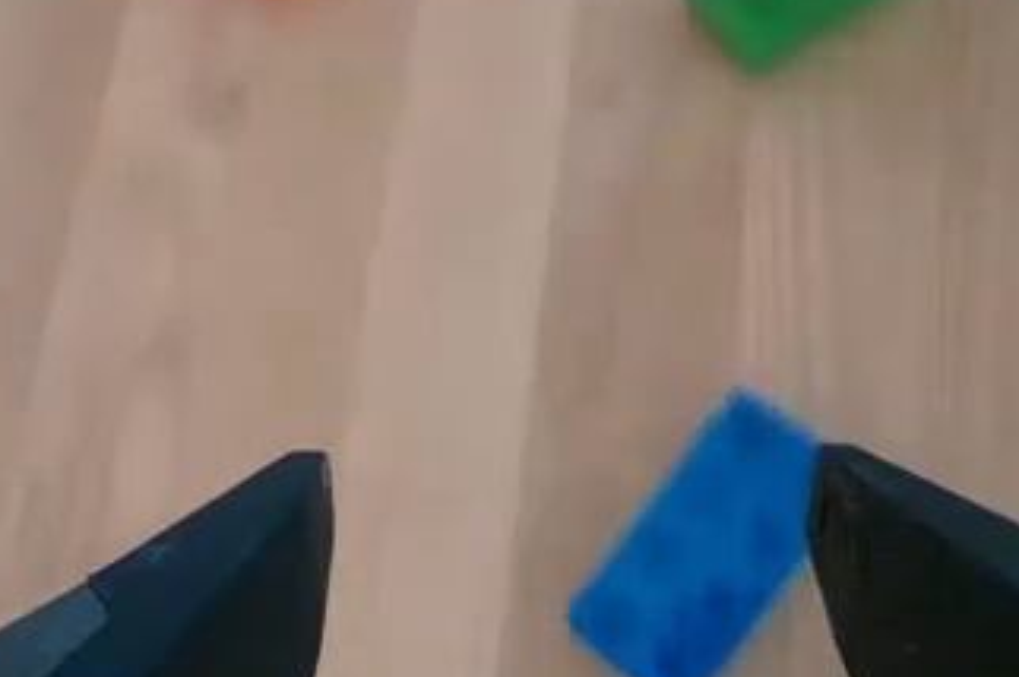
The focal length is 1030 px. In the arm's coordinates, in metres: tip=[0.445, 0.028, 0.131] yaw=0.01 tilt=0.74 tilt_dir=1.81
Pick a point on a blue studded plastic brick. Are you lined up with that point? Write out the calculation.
Blue studded plastic brick: at (669, 608)
Going straight down, the gripper lands at: (639, 618)
Gap right in the image ≈ 0.007 m
Gap up in the image ≈ 0.002 m
Image right, in the arm's axes = (cos(yaw), sin(yaw)) = (cos(0.01), sin(0.01)) = (1.000, 0.010)
Image up, in the arm's axes = (-sin(yaw), cos(yaw)) = (-0.010, 1.000)
Move = gap right · image right + gap up · image up = 0.007 · (1.000, 0.010) + 0.002 · (-0.010, 1.000) = (0.007, 0.002) m
Target = tip + move = (0.445, 0.028) + (0.007, 0.002) = (0.452, 0.030) m
Distance to move = √(0.007² + 0.002²) = 0.007 m
Lined up (within 0.02 m)? 0.007 < 0.02, so yes
